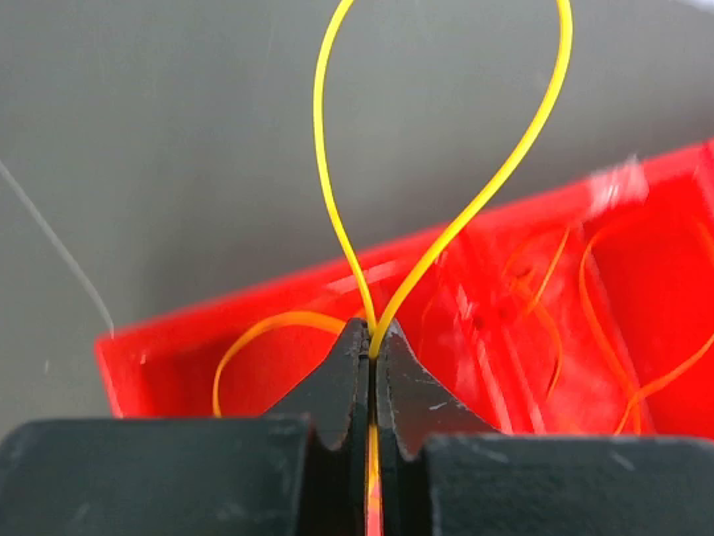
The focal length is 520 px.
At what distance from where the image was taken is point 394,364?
0.105 m

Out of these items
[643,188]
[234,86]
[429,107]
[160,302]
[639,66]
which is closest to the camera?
[643,188]

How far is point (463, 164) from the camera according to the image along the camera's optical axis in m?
0.269

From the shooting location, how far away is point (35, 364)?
210mm

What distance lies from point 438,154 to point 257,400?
0.150m

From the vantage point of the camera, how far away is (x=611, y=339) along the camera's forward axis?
0.893ft

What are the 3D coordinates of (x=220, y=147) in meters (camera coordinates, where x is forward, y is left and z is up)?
(0.240, 0.063, 0.056)

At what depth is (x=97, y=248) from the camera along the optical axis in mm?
221

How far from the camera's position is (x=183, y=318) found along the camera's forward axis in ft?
0.499

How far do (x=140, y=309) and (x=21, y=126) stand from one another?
93mm

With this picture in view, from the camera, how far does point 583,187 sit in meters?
0.193

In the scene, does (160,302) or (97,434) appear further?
(160,302)

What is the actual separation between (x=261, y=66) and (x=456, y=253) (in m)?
0.143

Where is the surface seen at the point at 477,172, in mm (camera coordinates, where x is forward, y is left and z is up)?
(270, -64, 50)

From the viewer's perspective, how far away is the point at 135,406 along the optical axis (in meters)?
0.146

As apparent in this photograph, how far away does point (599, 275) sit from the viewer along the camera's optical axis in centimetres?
27.5

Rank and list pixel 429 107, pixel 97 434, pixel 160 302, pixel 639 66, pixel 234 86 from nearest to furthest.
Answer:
pixel 97 434
pixel 160 302
pixel 234 86
pixel 429 107
pixel 639 66

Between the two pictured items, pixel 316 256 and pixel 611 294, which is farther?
pixel 611 294

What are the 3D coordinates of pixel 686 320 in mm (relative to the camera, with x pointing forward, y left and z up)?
(230, -151, -24)

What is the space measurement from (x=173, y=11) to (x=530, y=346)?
23.9 centimetres

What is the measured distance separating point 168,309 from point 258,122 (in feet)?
0.314

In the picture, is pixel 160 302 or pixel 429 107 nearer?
pixel 160 302

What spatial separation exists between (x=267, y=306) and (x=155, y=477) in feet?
0.415
